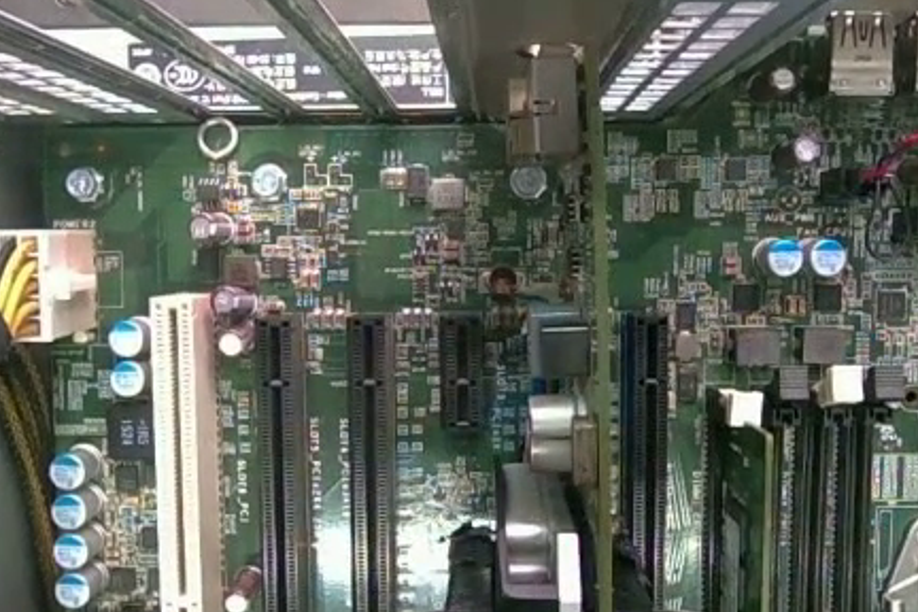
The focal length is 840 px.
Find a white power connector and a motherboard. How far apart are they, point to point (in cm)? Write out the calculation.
White power connector: at (64, 253), depth ≈ 17.4 cm
Motherboard: at (891, 398), depth ≈ 17.4 cm
Difference in the image plane ≈ 17.6 cm
Depth difference = 17.4 - 17.4 = 0.0 cm
Distance = sqrt(difference in the image plane^2 + depth difference^2) = sqrt(17.6^2 + 0.0^2) = 17.6 cm
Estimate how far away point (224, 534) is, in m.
0.193
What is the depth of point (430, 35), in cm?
11.6
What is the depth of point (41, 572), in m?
0.197
